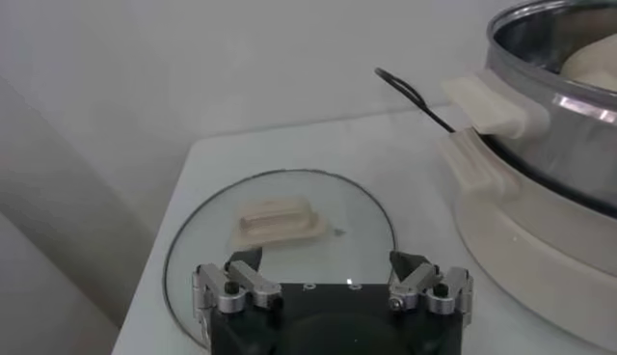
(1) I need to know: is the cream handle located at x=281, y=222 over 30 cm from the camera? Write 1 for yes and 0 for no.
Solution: 1
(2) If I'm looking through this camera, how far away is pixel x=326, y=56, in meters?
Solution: About 0.540 m
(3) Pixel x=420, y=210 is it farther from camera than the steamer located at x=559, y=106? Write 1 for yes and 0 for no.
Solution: 1
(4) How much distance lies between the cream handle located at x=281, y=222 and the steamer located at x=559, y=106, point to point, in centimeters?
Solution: About 27.5 cm
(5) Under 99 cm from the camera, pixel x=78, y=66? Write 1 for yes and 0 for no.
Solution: 1
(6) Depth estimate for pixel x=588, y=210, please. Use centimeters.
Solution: About 21.3 cm
